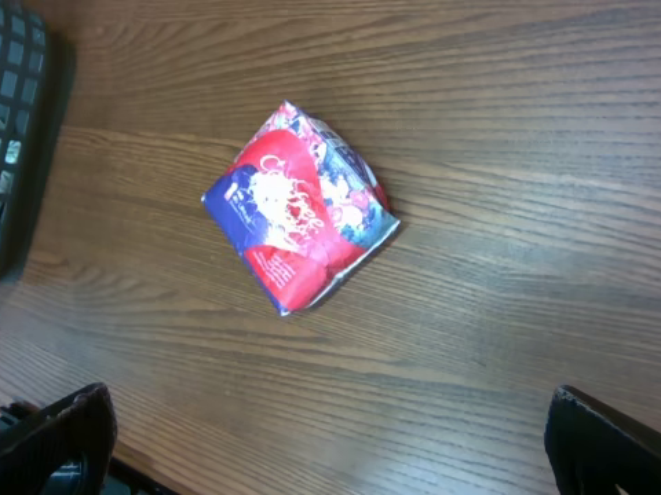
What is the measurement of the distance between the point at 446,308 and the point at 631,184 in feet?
0.505

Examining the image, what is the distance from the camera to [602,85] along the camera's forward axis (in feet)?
1.023

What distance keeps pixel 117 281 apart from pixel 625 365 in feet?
1.605

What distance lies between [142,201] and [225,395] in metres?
0.230

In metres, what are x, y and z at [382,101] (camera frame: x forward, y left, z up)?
(0.380, -0.044, 0.125)

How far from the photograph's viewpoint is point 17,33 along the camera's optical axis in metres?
0.501

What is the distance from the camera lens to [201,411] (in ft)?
1.481

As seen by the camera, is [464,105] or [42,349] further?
[42,349]

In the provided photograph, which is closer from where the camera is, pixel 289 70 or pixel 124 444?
pixel 289 70

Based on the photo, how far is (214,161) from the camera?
453 mm

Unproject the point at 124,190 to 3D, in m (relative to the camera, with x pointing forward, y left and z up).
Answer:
(0.506, 0.235, 0.065)

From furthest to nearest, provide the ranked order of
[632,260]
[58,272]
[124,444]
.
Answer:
1. [58,272]
2. [124,444]
3. [632,260]

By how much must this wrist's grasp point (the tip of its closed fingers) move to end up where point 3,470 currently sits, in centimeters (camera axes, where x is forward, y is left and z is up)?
(-3.1, 4.6, 0.2)

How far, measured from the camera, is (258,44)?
43.5cm

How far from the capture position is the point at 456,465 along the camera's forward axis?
1.134 feet

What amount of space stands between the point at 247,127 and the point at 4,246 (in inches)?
14.29

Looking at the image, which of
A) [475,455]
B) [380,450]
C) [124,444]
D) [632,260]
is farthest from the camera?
[124,444]

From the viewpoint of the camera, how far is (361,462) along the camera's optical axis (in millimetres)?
378

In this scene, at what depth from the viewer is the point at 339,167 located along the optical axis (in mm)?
330

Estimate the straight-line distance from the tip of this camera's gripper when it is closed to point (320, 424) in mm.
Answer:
325

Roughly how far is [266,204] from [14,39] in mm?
399

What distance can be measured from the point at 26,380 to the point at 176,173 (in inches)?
13.93

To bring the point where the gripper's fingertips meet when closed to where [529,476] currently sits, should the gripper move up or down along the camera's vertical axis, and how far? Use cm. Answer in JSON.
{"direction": "down", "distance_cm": 13.3}

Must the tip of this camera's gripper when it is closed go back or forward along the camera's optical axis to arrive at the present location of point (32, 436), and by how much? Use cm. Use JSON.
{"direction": "back", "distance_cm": 2.5}

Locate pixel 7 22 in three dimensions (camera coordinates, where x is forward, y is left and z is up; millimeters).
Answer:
(490, 361, 252)

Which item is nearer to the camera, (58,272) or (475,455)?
(475,455)

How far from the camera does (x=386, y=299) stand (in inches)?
14.71
